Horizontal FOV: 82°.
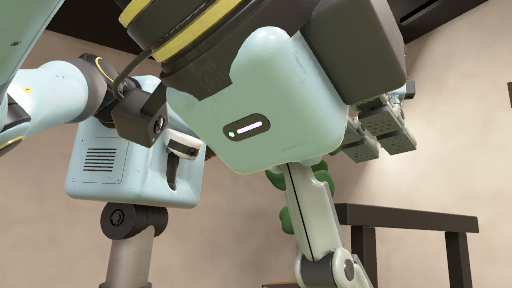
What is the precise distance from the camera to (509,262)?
239.6 centimetres

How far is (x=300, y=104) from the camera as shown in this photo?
89 mm

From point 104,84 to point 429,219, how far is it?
0.583 m

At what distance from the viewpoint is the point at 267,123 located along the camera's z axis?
96 mm

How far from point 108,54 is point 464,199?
14.848ft

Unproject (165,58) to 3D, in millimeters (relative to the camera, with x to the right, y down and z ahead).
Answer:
(-29, -28, 96)

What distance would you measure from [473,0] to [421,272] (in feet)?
8.958

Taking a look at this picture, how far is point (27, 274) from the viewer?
3225 mm

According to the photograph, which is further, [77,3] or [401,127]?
[77,3]

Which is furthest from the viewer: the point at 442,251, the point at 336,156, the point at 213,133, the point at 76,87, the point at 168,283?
the point at 336,156

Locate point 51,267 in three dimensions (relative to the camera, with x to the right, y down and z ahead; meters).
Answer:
(-2.294, 1.385, 3.334)

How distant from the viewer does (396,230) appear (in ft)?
10.912

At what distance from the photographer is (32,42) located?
0.148 metres

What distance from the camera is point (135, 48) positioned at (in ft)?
13.346

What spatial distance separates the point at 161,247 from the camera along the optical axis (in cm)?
391.3

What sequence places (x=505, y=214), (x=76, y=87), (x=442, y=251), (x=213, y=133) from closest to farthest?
(x=213, y=133) < (x=76, y=87) < (x=505, y=214) < (x=442, y=251)

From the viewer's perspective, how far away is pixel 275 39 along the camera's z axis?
3.17 inches

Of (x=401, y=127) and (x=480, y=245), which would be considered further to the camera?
(x=480, y=245)

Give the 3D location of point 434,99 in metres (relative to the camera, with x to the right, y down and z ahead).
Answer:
(1.916, -0.478, 3.190)

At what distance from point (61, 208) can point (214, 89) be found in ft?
13.627

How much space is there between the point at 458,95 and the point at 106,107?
333.4 cm

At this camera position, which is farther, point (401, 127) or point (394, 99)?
point (394, 99)

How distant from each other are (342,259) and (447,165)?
3410mm
